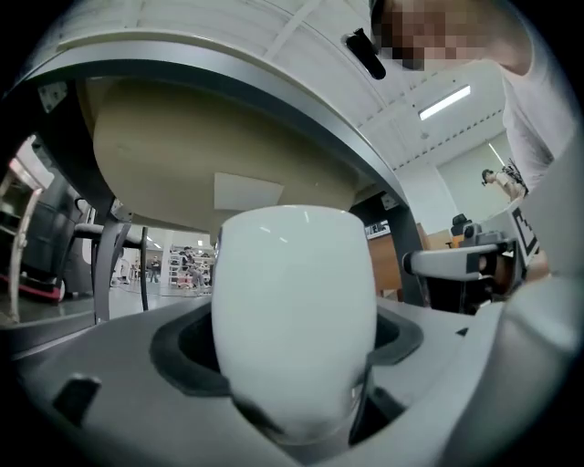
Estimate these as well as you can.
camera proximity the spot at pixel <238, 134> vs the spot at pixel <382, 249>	The spot at pixel <238, 134>.
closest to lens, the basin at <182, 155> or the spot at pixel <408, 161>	The basin at <182, 155>.
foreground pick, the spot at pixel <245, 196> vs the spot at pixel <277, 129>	The spot at pixel <277, 129>.
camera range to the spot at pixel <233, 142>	119mm.
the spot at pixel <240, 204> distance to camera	174mm.
